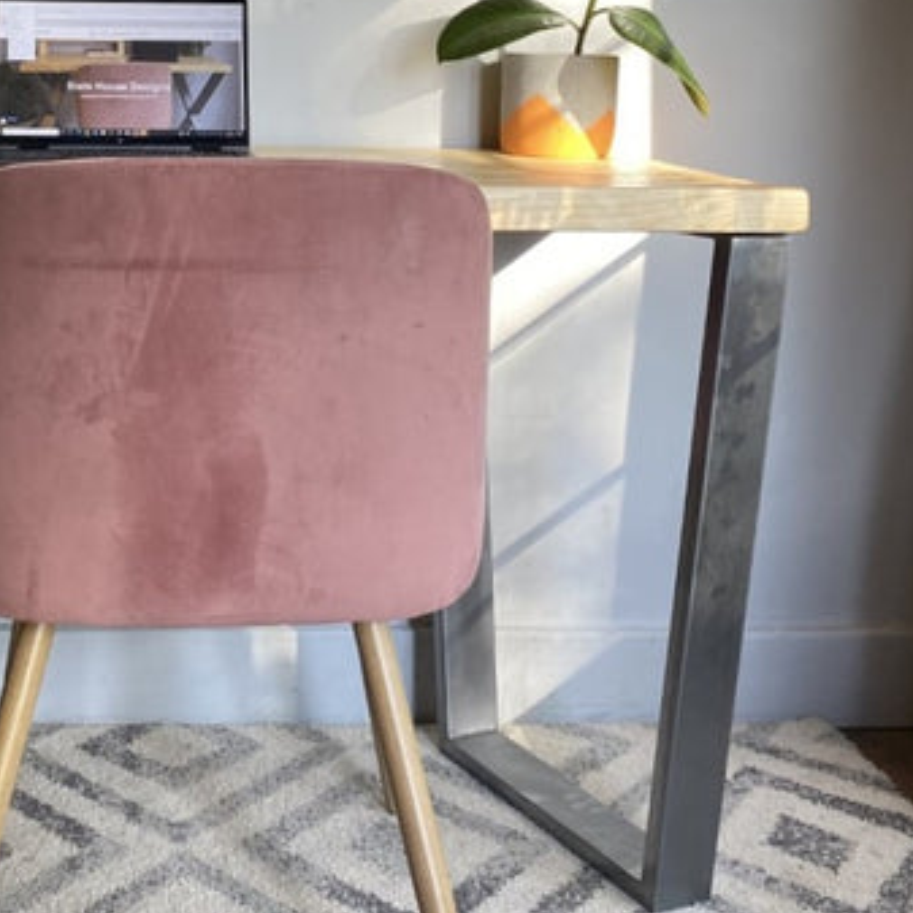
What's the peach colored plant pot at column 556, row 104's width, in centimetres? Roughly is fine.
Just about 13 cm.
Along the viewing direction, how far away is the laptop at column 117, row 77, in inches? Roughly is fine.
The depth is 103 in.
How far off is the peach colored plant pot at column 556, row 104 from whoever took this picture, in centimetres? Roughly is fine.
267 cm.
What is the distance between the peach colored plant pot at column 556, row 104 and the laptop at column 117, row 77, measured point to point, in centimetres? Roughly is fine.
The distance is about 51 cm.
